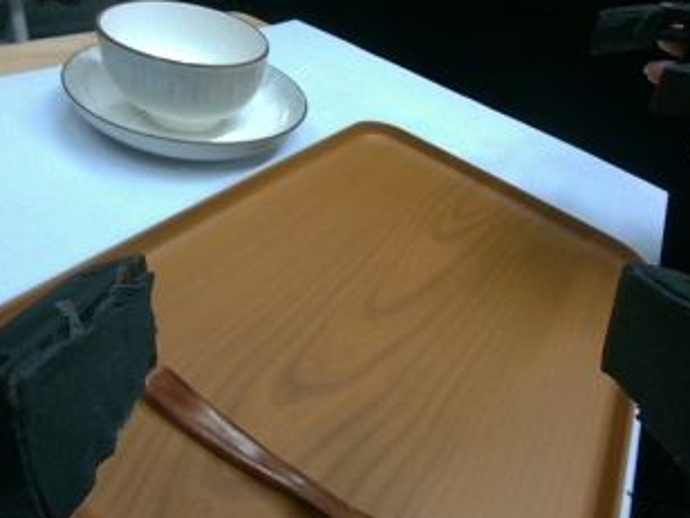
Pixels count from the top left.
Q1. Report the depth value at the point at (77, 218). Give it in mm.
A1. 277

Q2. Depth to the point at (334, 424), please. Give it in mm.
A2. 217

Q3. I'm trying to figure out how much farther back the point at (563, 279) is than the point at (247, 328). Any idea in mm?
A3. 103

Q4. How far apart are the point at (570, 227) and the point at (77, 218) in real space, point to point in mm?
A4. 360

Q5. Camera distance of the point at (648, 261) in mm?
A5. 404

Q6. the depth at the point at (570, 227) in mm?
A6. 399

